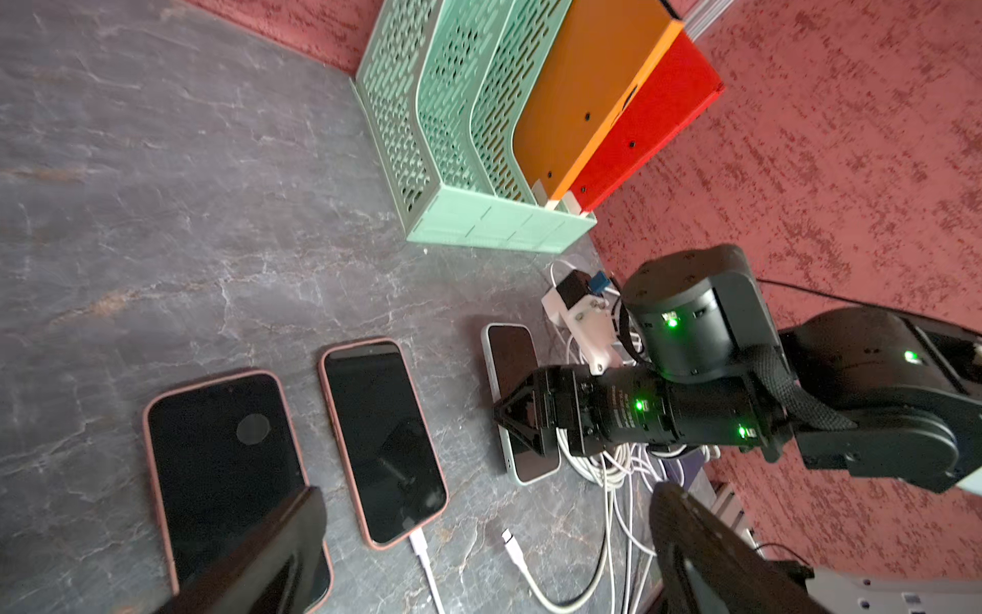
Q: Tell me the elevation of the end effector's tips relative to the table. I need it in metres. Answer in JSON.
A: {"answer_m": 0.208}
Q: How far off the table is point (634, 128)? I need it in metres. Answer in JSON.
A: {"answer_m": 0.217}
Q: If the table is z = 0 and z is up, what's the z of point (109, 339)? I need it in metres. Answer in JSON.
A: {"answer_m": 0.000}
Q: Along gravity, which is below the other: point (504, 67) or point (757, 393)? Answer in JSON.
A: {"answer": "point (504, 67)"}
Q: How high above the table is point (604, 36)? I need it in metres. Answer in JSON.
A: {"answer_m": 0.257}
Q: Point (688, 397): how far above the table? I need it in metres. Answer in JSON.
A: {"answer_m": 0.194}
